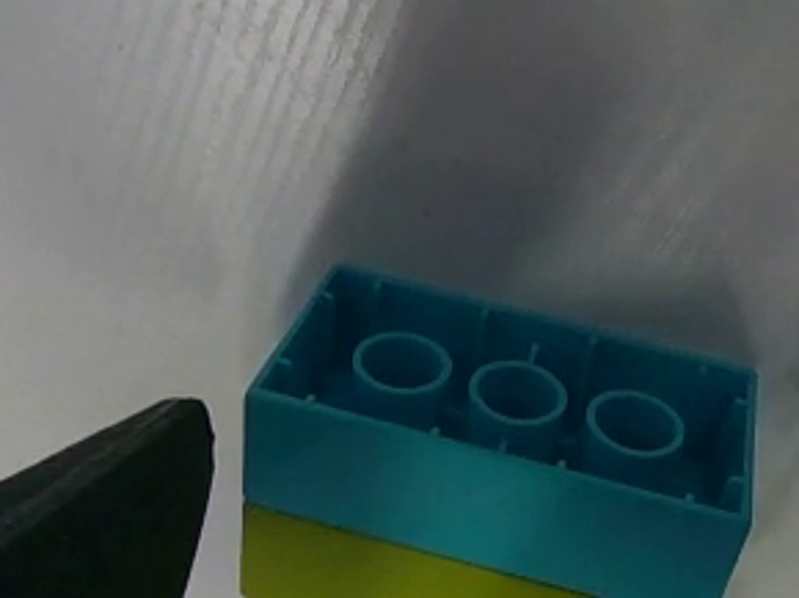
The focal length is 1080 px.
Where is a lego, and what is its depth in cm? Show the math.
Pixel: (535, 447)
Edge pixels: (260, 376), (751, 504)
Apparent size = √((751 - 260)² + (504 - 376)²) = 507 px
Actual size ≈ 5.9 cm
Distance from the camera = focal length · actual size / apparent size = 1080 · 5.9 / 507 = 12.6 cm
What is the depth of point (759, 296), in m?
0.142
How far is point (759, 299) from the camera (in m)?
0.143
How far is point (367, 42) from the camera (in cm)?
13.3
